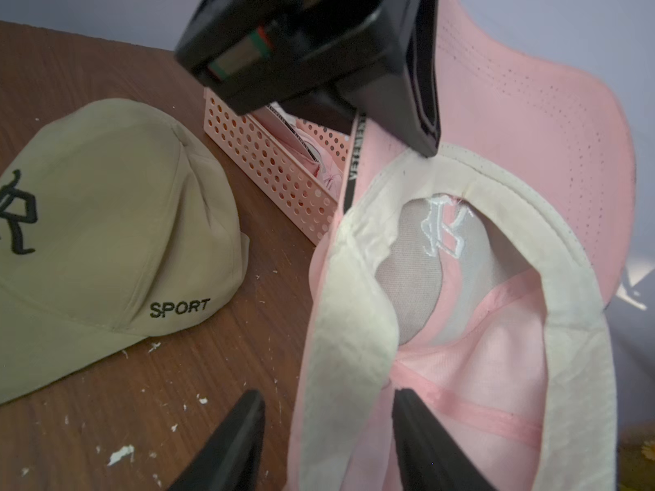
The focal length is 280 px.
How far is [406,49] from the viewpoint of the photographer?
8.1cm

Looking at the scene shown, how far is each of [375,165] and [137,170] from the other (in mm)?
182

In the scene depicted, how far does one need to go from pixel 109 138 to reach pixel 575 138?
310 mm

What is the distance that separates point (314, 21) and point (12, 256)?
0.855 feet

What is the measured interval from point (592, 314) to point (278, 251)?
0.974 feet

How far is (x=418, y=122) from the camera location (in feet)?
0.363

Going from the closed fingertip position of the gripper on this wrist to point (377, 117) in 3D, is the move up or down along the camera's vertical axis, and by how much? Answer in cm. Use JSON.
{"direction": "up", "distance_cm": 9.5}

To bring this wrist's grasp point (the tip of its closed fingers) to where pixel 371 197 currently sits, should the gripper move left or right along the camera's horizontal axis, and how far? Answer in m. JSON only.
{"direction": "right", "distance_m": 0.020}

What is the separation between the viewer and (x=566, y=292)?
0.156 meters

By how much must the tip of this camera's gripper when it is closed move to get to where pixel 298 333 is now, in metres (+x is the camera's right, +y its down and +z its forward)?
(-0.029, 0.042, 0.213)

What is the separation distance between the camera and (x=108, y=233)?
194 mm

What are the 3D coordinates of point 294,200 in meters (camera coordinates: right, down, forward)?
(-0.043, -0.055, 0.358)

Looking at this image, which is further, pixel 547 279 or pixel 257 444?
pixel 547 279

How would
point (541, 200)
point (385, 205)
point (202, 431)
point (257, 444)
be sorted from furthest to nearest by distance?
point (202, 431) > point (541, 200) > point (385, 205) > point (257, 444)

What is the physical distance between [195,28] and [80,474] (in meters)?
0.248

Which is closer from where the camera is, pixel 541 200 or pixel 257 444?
pixel 257 444

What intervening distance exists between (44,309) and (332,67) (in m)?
0.265

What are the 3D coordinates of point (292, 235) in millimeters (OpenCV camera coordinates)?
(-51, -14, 396)

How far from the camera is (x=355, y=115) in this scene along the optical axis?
0.106 metres

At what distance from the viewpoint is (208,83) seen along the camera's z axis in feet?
0.338

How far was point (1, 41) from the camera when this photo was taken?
33.9cm

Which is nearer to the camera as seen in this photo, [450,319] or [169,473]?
[450,319]

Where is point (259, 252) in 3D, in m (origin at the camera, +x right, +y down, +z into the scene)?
(-0.087, 0.009, 0.349)

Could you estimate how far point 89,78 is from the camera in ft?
1.245

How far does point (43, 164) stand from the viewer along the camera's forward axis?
0.186m

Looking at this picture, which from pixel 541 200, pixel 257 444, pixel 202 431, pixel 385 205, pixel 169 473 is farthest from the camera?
pixel 202 431

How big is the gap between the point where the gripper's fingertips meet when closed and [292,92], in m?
0.102
